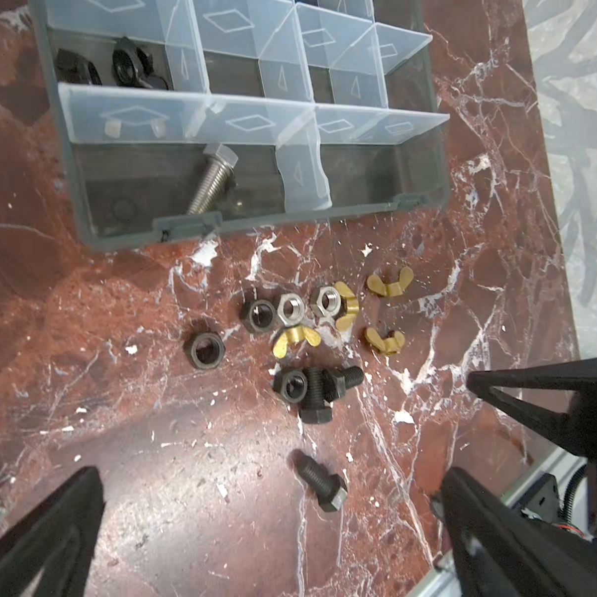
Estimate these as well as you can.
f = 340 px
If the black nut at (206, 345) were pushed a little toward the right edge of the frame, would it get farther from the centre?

no

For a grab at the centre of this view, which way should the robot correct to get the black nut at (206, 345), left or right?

left

